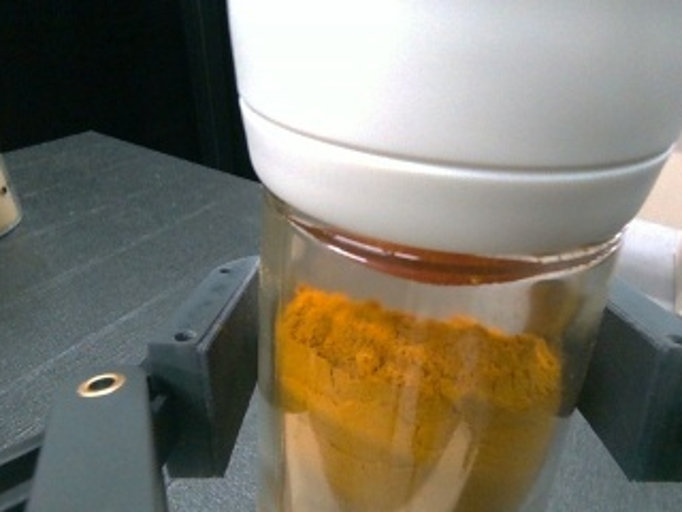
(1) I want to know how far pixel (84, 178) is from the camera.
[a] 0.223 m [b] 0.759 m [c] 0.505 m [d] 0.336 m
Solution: d
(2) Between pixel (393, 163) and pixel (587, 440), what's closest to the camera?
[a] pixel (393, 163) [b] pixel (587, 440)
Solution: a
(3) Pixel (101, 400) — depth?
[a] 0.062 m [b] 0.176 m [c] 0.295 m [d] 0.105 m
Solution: a
